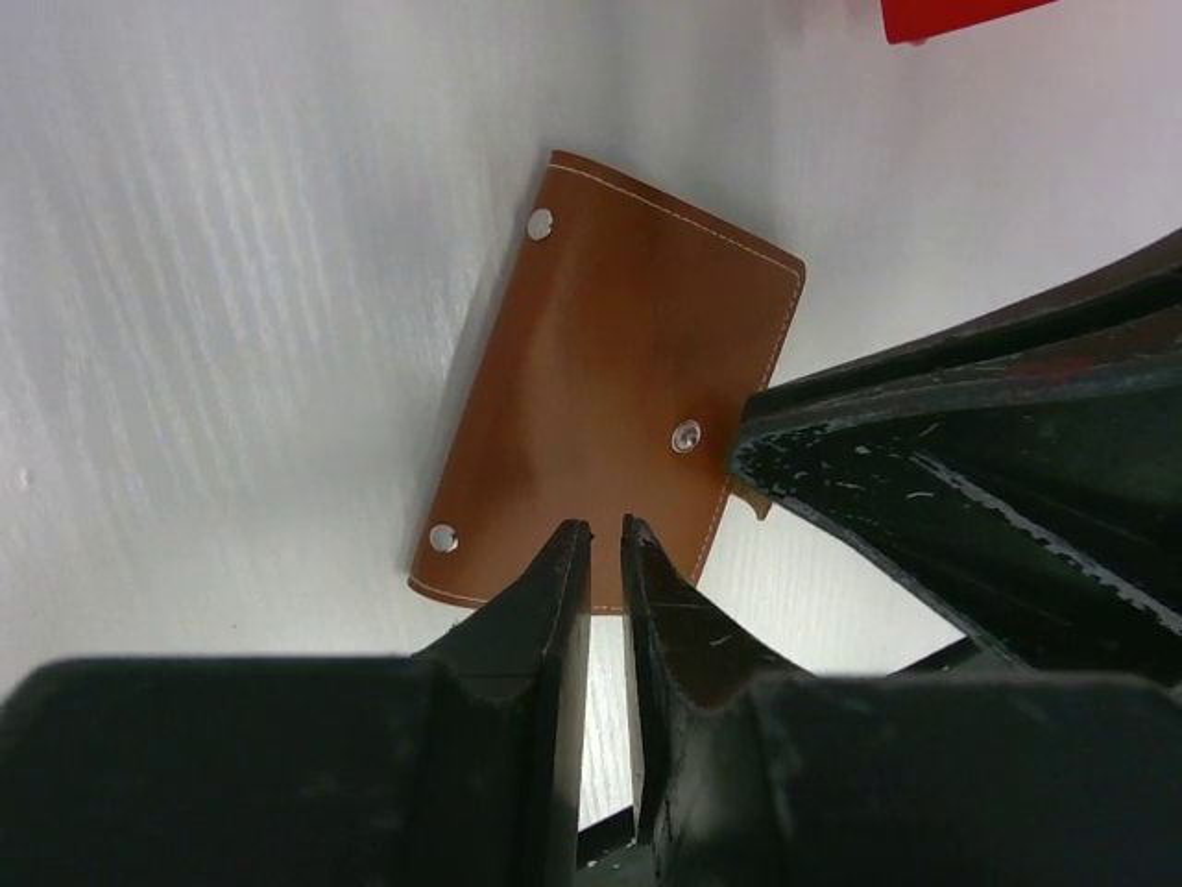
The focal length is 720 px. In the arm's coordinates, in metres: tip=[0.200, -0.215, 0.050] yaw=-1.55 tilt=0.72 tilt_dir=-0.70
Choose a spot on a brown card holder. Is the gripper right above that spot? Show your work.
Brown card holder: at (647, 315)
Spot straight below the gripper: (547, 491)
Gap right in the picture ≈ 0.026 m
Gap up in the picture ≈ 0.039 m
Picture right, in the arm's axes = (cos(yaw), sin(yaw)) = (cos(-1.55), sin(-1.55)) = (0.021, -1.000)
Picture up, in the arm's axes = (-sin(yaw), cos(yaw)) = (1.000, 0.021)
Move = gap right × picture right + gap up × picture up = 0.026 × (0.021, -1.000) + 0.039 × (1.000, 0.021) = (0.040, -0.025) m
Target = tip + move = (0.200, -0.215) + (0.040, -0.025) = (0.240, -0.240) m
Distance to move = √(0.040² + (-0.025)²) = 0.047 m
Lined up (within 0.02 m)? 0.047 ≥ 0.02, so no
